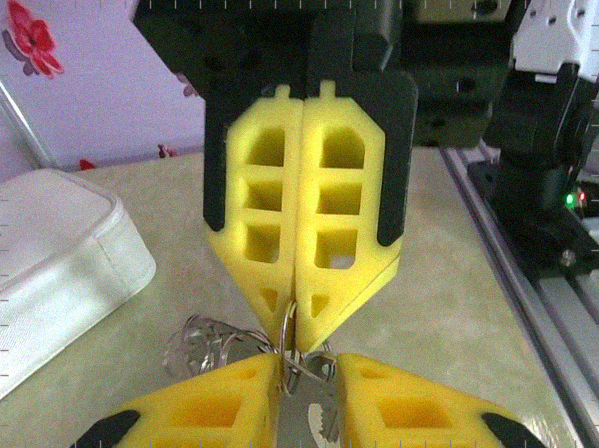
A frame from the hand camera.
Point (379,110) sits 3.5 inches from the camera.
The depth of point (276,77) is 3.8 inches.
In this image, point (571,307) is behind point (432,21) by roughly 8.3 inches.
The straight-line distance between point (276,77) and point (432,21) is 1.8 inches.
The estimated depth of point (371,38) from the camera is 3.5 inches.
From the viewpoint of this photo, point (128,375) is 13.4 inches away.
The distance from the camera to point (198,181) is 24.0 inches.
